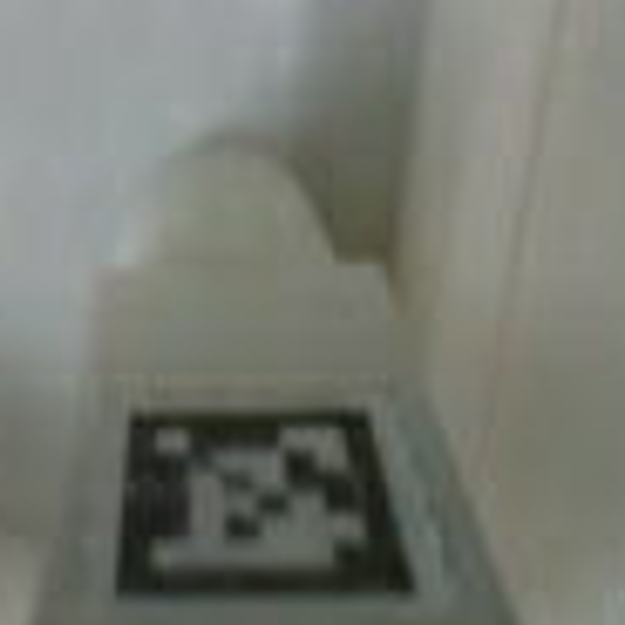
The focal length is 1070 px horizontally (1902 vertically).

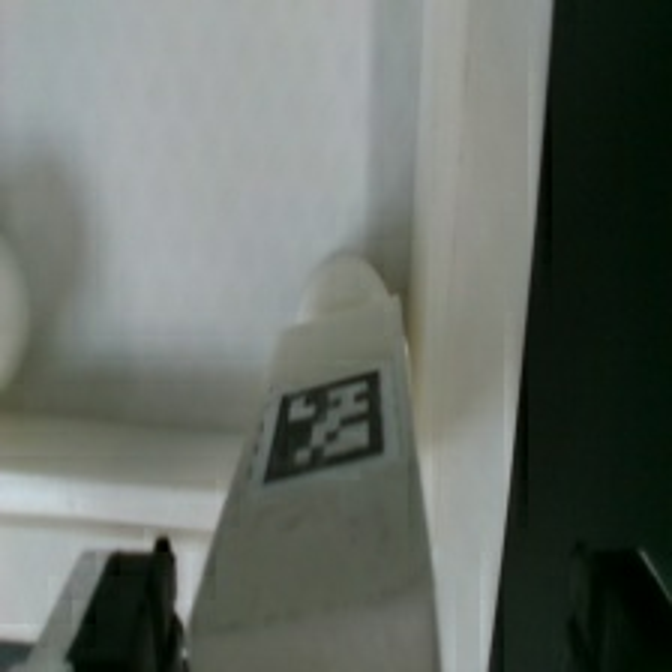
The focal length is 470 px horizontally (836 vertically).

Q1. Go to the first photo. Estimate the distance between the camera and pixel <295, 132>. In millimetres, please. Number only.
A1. 136

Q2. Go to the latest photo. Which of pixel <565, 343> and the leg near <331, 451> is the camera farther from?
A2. pixel <565, 343>

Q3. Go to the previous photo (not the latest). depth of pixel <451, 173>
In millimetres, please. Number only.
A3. 117

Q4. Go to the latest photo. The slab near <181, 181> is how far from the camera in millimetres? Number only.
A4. 142

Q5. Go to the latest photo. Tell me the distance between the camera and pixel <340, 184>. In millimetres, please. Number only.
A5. 144

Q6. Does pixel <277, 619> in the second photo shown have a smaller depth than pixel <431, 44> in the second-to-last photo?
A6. yes

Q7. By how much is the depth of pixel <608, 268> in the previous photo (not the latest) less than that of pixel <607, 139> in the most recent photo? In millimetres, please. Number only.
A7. 30

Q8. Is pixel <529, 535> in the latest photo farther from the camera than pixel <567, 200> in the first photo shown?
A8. yes

